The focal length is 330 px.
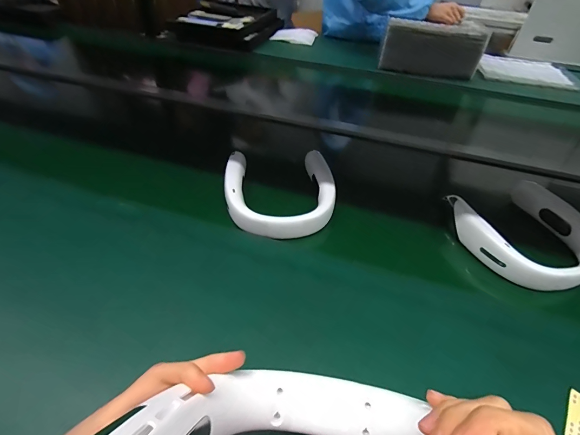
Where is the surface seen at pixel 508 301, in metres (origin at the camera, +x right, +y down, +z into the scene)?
(0.319, 0.122, 0.477)

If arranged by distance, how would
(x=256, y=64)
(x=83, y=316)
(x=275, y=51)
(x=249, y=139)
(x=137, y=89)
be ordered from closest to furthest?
(x=83, y=316) → (x=137, y=89) → (x=275, y=51) → (x=256, y=64) → (x=249, y=139)

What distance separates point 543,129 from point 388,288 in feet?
4.555

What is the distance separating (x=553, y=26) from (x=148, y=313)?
1.669 meters

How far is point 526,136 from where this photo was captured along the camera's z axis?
58.36 inches

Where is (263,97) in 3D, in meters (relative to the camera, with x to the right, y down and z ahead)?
(-0.157, -0.721, 1.971)

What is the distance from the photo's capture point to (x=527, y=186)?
61.3 cm

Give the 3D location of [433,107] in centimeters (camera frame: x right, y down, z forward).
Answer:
(54.3, -41.7, 124.3)

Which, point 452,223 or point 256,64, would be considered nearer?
point 452,223

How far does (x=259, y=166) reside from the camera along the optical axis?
2.071 meters

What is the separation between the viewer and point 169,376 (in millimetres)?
206

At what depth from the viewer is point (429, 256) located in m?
0.551

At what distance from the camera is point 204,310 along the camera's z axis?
0.604 meters

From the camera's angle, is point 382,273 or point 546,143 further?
point 546,143

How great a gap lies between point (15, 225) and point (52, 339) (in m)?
0.183

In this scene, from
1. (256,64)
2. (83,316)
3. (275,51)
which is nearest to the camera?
(83,316)

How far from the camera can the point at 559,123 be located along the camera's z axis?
54.95 inches

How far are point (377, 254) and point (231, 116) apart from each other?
143.6cm

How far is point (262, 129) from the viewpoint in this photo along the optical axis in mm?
1895

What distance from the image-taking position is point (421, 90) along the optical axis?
1210 millimetres

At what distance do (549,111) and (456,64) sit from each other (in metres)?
0.606

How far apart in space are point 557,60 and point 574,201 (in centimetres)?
63.9

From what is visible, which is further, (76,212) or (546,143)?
(546,143)
